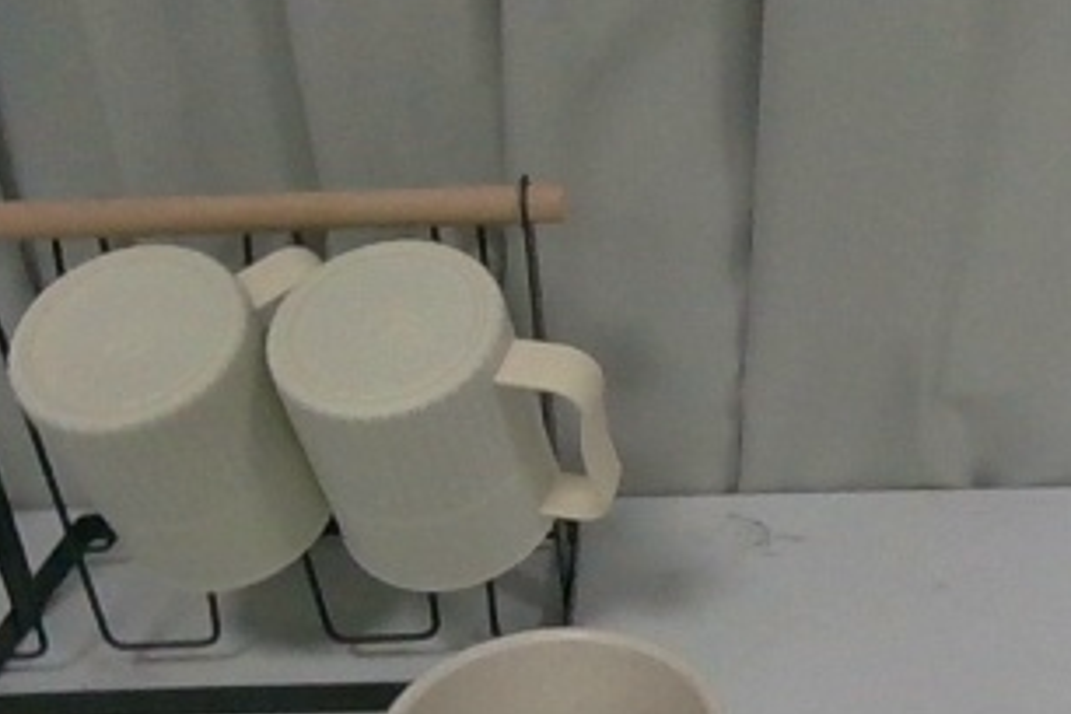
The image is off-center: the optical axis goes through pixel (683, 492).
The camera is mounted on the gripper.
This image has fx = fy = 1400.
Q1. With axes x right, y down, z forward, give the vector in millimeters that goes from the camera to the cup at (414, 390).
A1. (-80, -31, 417)

